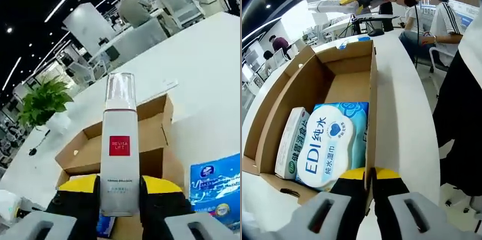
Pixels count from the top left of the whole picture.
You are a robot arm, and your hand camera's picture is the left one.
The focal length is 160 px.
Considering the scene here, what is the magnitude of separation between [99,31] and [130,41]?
4497 millimetres

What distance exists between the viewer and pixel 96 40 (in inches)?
202.18

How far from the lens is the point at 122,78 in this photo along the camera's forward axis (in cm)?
13.4

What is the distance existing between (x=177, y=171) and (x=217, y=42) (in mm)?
562

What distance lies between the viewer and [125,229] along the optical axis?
26.3cm

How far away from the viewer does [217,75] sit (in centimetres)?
39.7

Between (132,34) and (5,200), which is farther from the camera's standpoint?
(132,34)

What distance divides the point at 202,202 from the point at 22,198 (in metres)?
0.350

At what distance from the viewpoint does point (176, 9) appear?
1834mm

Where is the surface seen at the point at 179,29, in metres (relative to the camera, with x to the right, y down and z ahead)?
(0.927, -1.345, 1.979)

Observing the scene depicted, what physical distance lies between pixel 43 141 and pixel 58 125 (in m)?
0.354

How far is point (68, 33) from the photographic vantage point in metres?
5.298

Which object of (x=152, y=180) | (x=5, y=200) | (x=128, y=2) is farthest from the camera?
(x=128, y=2)

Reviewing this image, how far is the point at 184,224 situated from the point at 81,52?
6357mm

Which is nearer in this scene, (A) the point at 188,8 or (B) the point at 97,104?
(B) the point at 97,104

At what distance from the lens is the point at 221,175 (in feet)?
0.561

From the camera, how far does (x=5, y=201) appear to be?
219 mm

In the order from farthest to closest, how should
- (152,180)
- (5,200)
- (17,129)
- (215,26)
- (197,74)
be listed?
(17,129)
(215,26)
(197,74)
(5,200)
(152,180)

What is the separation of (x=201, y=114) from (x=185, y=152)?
109 millimetres

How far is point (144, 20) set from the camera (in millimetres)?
2238

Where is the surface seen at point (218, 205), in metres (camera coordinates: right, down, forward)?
(0.122, 0.108, 0.146)

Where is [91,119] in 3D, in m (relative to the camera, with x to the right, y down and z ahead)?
(-0.144, -0.003, 0.795)

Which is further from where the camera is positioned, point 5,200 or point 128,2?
point 128,2
